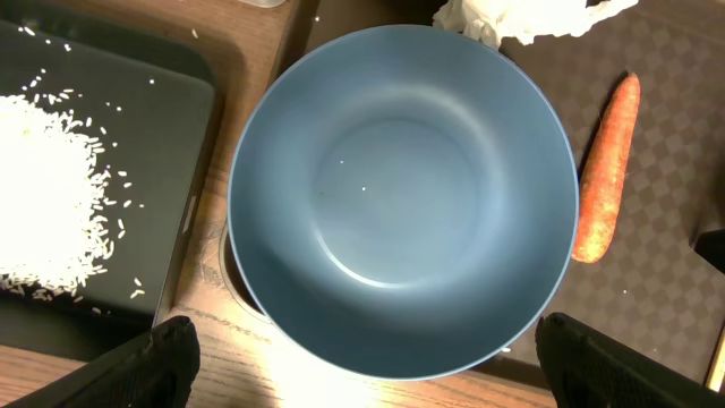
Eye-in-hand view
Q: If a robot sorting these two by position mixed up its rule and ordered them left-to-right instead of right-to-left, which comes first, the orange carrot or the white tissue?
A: the white tissue
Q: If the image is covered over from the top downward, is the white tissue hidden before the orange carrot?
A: yes
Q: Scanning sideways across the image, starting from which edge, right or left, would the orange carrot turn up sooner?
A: right
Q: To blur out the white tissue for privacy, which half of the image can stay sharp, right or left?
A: left
